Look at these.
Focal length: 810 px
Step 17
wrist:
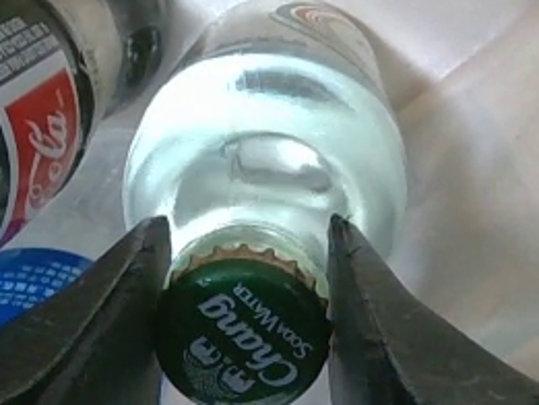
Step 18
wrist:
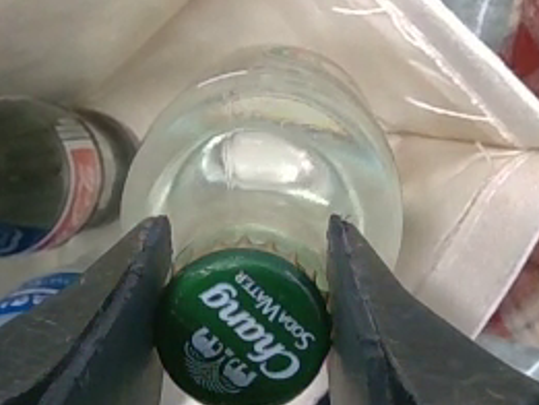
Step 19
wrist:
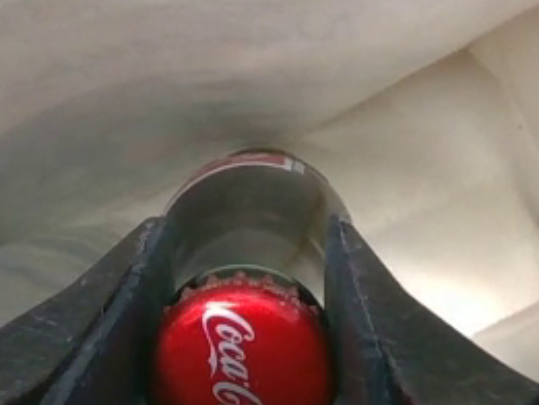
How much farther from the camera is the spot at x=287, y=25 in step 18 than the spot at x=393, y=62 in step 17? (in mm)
134

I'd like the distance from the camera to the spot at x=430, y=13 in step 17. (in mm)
265

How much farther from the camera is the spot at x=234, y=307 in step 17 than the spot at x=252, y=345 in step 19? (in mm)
28

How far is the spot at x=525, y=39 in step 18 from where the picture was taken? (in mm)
406

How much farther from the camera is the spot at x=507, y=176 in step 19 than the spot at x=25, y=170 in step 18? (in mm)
118

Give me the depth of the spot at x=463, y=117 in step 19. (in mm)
373

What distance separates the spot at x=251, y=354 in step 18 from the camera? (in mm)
87

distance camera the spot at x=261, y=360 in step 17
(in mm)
85

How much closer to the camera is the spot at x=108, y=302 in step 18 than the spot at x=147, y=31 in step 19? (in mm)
79

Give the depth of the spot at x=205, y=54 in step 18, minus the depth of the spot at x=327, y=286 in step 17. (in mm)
293

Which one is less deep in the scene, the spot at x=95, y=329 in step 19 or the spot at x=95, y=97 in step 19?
spot at x=95, y=329 in step 19

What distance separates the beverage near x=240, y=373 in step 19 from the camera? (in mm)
82

